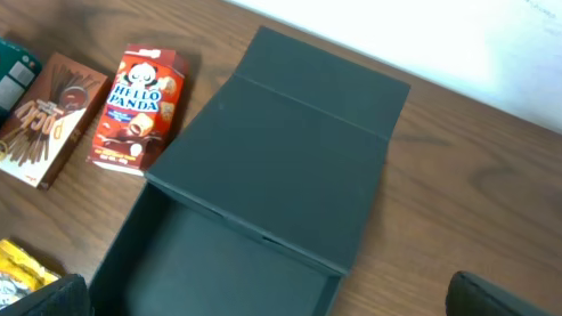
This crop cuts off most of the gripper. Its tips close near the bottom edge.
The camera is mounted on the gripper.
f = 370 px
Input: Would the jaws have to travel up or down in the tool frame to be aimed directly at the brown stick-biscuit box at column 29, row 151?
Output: It's down.
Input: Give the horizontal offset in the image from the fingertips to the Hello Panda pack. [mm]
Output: Approximately 141 mm to the left.
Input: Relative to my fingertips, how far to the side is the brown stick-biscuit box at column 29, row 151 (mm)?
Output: Should be 261 mm to the left.
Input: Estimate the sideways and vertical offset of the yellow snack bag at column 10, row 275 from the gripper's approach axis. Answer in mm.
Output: Move the gripper 258 mm to the left and 185 mm down.
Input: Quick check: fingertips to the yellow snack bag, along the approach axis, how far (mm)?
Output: The yellow snack bag: 221 mm.
